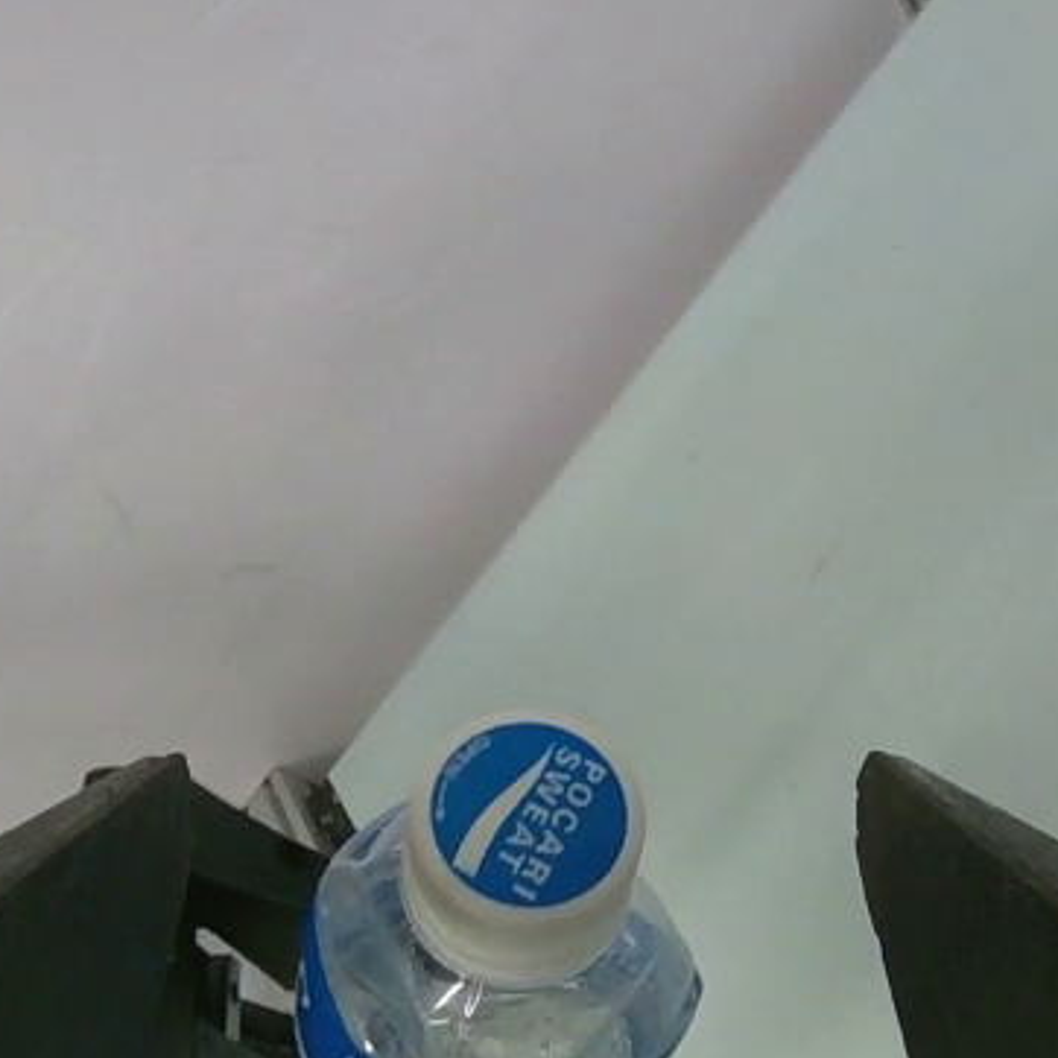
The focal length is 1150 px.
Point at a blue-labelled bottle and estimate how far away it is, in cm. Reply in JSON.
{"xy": [495, 986], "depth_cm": 17.9}
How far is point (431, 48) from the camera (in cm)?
68.6
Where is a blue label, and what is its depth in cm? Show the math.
Pixel: (527, 805)
Endpoints: (444, 857), (614, 772)
Span in pixels = √((614 - 444)² + (857 - 772)²) = 190 px
Real span ≈ 2.7 cm
Depth = focal length × real span / span in pixels = 1150 × 2.7 / 190 = 16.3 cm
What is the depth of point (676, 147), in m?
0.784
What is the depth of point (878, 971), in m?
0.478
